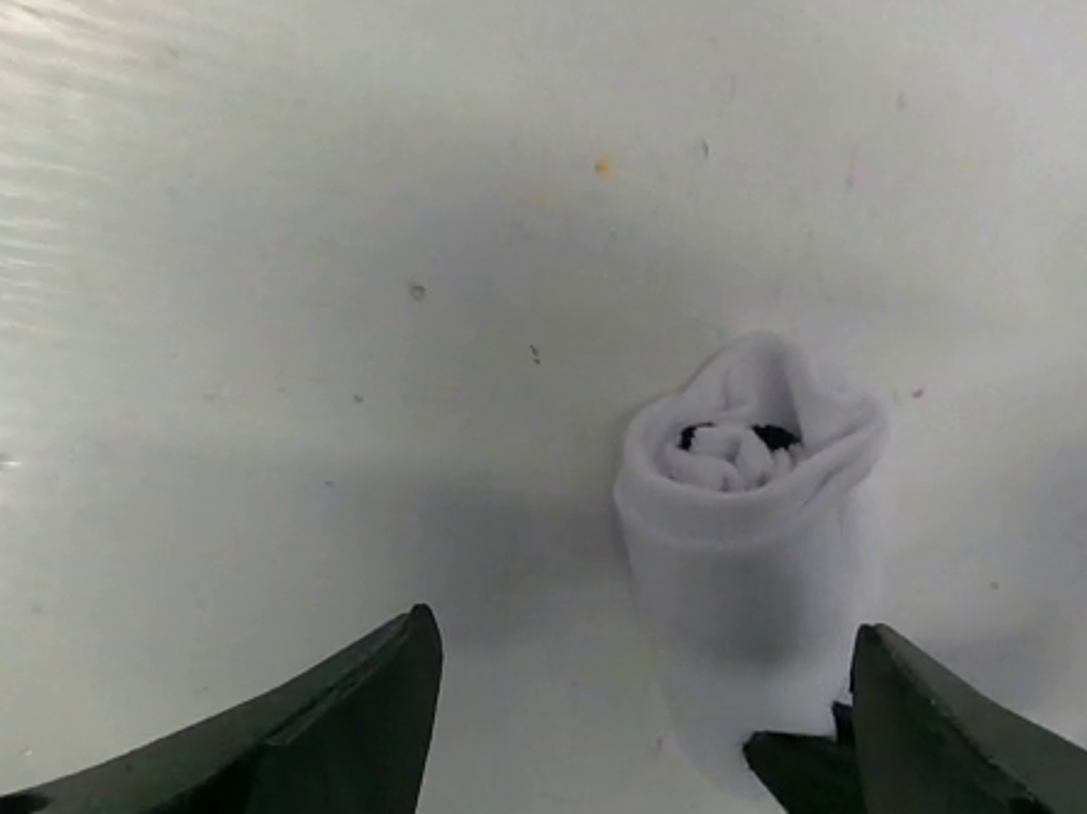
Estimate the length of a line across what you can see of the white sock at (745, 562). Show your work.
True size ≈ 10.9 cm
Opposite edges: (734, 785), (757, 336)
Apparent size = sqrt((757 - 734)^2 + (785 - 336)^2) = 450 px
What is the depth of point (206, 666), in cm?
18.4
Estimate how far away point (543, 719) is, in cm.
22.1
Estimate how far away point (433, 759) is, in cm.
21.2
